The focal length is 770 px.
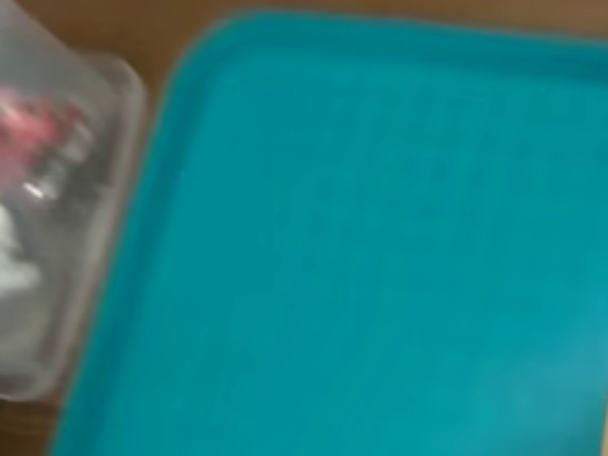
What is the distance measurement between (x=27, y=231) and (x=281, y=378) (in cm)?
15.4

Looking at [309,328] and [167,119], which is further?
[167,119]

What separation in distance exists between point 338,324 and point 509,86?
134mm

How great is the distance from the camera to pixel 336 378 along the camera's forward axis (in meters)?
0.346

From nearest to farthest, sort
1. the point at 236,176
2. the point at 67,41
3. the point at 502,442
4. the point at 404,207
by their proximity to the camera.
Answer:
the point at 502,442 → the point at 404,207 → the point at 236,176 → the point at 67,41

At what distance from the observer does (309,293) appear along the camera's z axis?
0.364m

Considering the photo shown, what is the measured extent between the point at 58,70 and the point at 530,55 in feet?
0.738

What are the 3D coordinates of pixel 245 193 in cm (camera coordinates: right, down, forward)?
(-2.7, -1.7, 39.5)

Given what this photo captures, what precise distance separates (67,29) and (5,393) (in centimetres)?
21.3

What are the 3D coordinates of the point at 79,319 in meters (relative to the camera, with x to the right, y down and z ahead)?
(-0.113, 0.048, 0.411)

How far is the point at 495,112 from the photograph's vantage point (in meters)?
0.350

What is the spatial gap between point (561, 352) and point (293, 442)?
0.127 meters

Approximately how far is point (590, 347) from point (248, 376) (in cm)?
15.8

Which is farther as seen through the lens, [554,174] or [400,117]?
[400,117]

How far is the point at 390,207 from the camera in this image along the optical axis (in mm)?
359

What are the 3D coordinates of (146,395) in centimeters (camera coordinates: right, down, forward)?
(-7.6, 8.3, 38.6)

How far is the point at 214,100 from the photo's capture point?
41.9 cm

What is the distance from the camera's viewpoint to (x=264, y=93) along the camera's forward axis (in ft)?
1.336

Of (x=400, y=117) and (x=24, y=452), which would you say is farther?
(x=24, y=452)

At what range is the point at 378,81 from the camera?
38.1cm

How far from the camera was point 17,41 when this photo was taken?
365 millimetres

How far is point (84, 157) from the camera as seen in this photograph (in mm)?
425

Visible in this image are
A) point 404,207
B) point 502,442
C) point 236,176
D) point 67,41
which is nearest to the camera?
point 502,442
